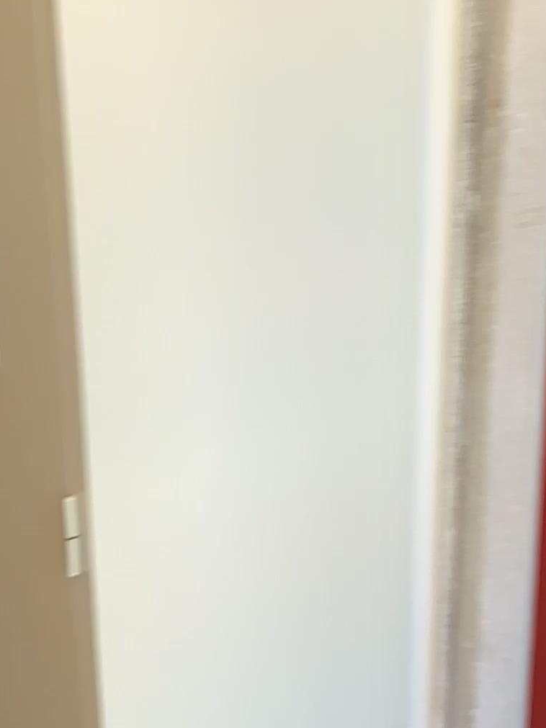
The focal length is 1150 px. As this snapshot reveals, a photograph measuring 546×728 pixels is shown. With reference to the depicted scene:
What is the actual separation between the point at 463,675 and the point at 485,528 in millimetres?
226

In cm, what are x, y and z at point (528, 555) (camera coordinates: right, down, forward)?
(34, 25, 154)

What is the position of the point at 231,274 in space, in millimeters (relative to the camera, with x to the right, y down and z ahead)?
(-46, -97, 1260)

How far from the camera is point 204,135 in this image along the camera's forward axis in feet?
3.86

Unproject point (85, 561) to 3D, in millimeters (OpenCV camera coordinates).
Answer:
(-199, 209, 1274)

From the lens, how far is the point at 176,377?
123 cm

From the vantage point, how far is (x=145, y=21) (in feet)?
3.53

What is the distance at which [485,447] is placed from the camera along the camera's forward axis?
149 centimetres

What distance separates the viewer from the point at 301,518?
1.45 m

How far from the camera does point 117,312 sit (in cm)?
117

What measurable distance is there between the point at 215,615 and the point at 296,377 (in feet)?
0.97

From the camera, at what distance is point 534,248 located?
139 centimetres

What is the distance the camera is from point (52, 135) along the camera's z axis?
1097 millimetres

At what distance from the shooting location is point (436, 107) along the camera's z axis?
134 centimetres

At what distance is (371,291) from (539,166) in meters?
0.26
